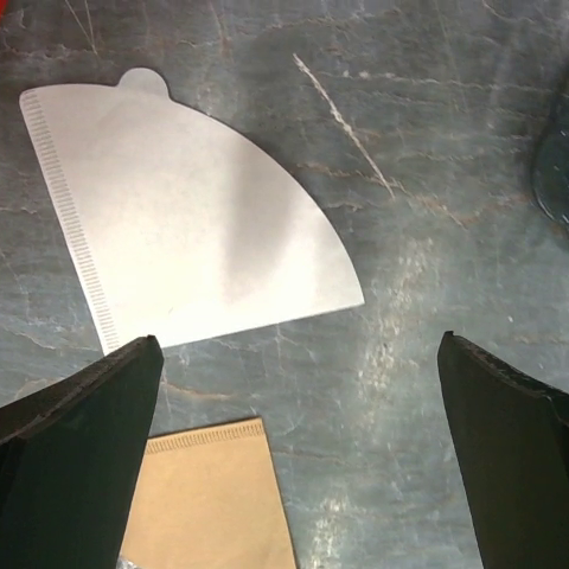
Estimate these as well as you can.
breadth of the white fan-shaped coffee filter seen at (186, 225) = 96 mm
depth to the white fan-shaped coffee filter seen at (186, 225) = 213 mm
